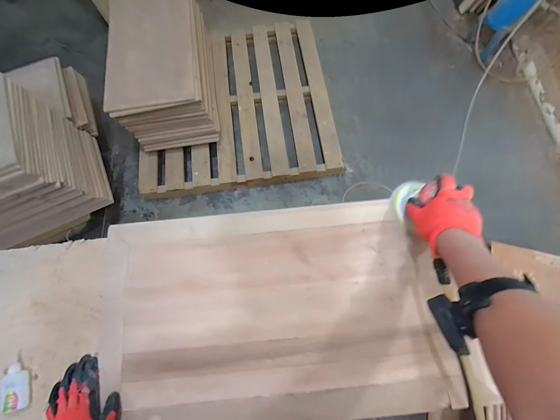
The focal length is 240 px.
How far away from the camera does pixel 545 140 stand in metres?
1.397

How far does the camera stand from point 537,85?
1428mm

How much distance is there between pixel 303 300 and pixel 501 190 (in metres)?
1.839

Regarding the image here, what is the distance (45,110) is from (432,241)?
4.687 feet

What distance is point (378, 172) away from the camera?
1383 mm

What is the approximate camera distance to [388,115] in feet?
4.744

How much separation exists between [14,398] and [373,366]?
675 mm

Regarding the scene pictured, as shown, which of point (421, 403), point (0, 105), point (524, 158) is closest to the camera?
point (421, 403)

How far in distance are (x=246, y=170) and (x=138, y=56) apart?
685 mm

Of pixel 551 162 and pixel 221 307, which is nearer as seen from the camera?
pixel 221 307

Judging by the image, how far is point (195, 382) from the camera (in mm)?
441

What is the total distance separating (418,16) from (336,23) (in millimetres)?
522

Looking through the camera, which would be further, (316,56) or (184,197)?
(316,56)

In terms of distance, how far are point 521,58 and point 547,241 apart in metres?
1.159

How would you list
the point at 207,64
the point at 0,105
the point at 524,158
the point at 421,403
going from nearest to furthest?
1. the point at 421,403
2. the point at 0,105
3. the point at 207,64
4. the point at 524,158

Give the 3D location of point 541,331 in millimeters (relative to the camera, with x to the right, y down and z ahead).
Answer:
(241, 112, 219)

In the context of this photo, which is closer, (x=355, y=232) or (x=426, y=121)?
(x=355, y=232)

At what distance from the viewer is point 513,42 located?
1.542m

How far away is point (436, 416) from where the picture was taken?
1.027 metres

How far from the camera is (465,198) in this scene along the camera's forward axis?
408mm

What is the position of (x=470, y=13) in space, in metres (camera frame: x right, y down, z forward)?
(1.352, -1.391, 1.679)

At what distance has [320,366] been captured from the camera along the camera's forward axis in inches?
17.77

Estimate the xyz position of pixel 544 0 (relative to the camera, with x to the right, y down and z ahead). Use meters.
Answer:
(1.411, -1.114, 1.262)
